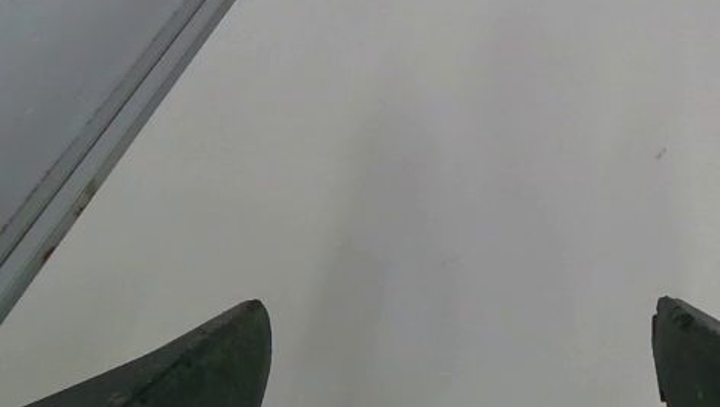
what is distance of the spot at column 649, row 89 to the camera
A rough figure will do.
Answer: Maybe 0.32 metres.
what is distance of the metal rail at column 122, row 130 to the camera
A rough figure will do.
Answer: Maybe 0.37 metres.
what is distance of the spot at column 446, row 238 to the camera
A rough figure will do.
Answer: Maybe 0.28 metres.
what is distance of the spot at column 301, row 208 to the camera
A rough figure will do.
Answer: Maybe 0.30 metres.
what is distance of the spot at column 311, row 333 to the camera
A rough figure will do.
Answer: Maybe 0.26 metres.
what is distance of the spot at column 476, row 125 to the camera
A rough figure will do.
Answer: Maybe 0.32 metres.
